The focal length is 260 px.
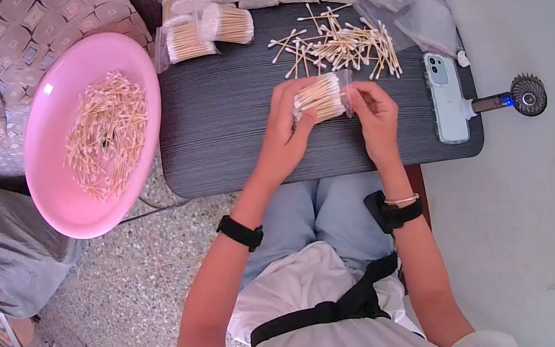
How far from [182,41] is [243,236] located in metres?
0.30

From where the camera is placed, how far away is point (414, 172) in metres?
0.75

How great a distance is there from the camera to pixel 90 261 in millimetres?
839

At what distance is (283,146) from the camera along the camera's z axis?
12.20 inches

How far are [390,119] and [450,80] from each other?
0.20 meters

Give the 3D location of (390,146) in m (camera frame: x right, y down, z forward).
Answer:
(0.153, -0.038, 0.324)

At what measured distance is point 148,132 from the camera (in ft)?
1.05

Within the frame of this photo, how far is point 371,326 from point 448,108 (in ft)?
1.25

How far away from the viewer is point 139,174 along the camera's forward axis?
0.32 m

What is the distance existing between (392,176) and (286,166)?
15.0 centimetres

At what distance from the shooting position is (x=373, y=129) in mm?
322

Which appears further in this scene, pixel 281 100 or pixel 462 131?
pixel 462 131

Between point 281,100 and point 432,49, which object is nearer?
point 281,100

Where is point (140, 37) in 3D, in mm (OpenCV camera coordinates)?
(-275, -270, 403)

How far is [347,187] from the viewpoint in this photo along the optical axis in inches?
16.21

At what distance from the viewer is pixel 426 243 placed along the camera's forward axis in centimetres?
29.5

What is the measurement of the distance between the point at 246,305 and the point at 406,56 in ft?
1.65

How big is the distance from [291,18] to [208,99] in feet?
0.62

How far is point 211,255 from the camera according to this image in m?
0.32

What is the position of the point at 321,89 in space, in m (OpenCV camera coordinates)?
(0.055, -0.108, 0.311)
